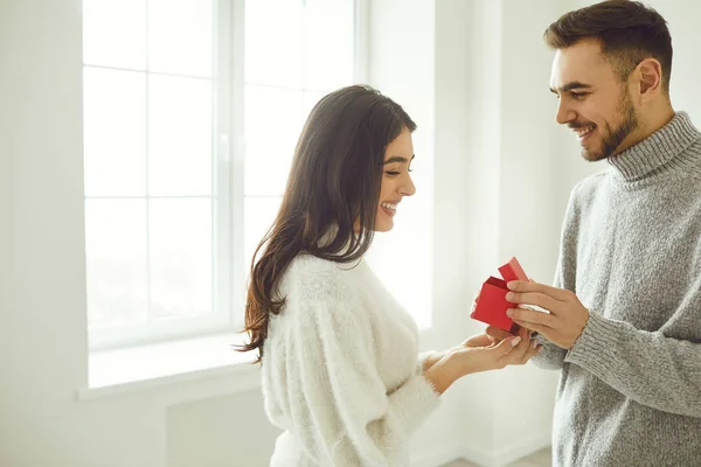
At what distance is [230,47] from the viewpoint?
2816 mm

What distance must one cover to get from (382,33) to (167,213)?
1.39 meters

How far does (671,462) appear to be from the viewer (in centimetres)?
135

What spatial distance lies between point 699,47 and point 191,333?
2.49 m

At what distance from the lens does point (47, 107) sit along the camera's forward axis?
2014 mm

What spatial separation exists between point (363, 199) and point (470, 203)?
188cm

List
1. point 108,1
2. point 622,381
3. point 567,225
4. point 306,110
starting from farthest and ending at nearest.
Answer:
1. point 306,110
2. point 108,1
3. point 567,225
4. point 622,381

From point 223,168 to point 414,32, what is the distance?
1.11m

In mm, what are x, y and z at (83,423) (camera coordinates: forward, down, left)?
(2117, 606, 852)

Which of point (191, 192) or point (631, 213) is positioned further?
point (191, 192)

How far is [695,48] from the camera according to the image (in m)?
2.87

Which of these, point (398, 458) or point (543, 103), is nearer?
point (398, 458)

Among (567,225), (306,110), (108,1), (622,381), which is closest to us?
(622,381)

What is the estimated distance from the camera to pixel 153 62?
265 centimetres

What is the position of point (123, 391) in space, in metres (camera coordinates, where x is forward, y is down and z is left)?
(2.16, 0.52, 0.74)

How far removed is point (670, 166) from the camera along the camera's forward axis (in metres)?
1.41

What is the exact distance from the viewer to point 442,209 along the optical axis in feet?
10.3

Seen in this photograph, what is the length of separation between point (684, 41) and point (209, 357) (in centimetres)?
242

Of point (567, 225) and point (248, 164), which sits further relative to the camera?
point (248, 164)

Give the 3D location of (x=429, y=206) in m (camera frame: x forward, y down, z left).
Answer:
(3.11, -0.13, -0.37)

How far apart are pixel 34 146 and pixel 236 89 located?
1.02 meters

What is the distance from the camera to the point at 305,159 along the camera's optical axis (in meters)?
1.44

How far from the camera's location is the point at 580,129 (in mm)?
1512
